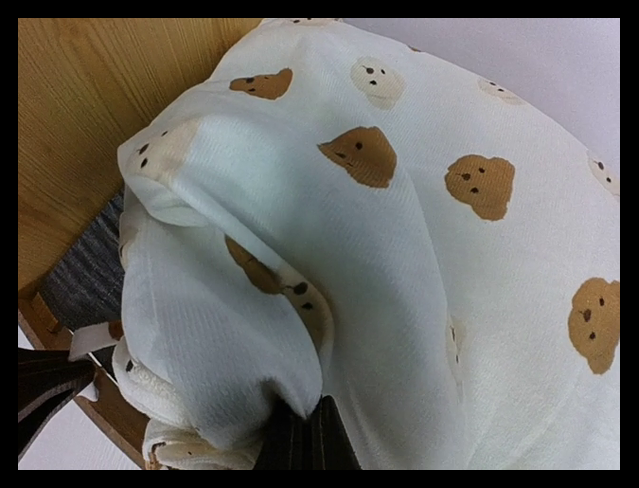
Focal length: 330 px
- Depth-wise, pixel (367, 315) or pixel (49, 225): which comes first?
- pixel (367, 315)
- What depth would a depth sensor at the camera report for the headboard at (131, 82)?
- about 16.6 cm
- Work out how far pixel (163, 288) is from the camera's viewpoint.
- about 8.2 cm
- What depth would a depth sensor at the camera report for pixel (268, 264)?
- about 11.0 cm
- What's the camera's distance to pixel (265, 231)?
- about 11.7 cm
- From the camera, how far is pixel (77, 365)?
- about 11.5 cm
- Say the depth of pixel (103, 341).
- about 12.8 cm
